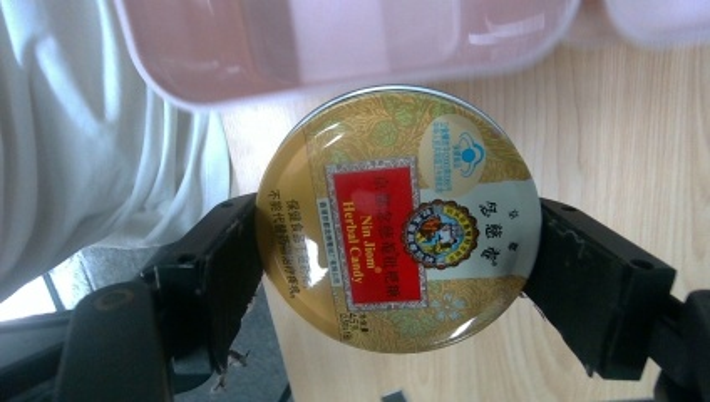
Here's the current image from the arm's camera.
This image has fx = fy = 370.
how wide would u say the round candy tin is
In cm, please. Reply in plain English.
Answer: The span of the round candy tin from edge to edge is 6.5 centimetres.
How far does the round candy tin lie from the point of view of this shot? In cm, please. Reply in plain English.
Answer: The round candy tin has a depth from the camera of 8.3 centimetres.
